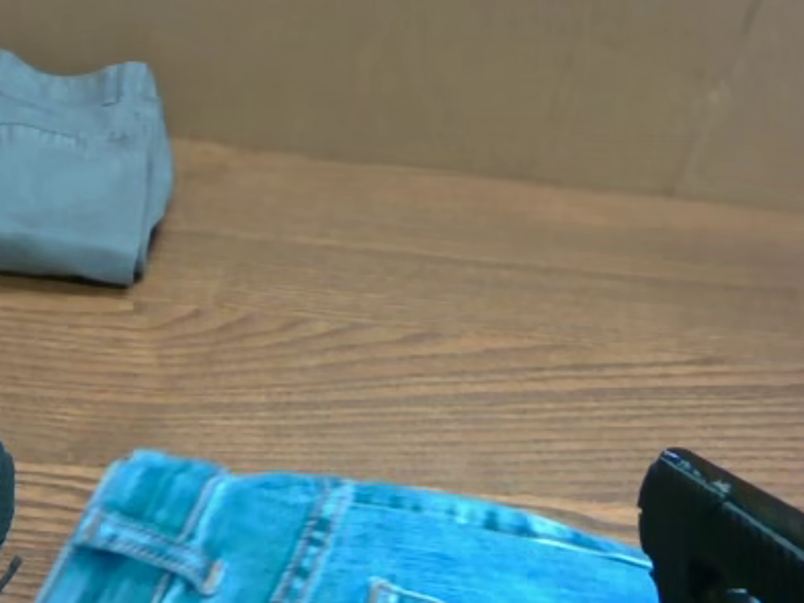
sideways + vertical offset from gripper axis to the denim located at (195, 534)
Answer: left: 2.0 inches, then down: 5.5 inches
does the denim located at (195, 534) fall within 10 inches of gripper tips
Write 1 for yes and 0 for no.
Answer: 1
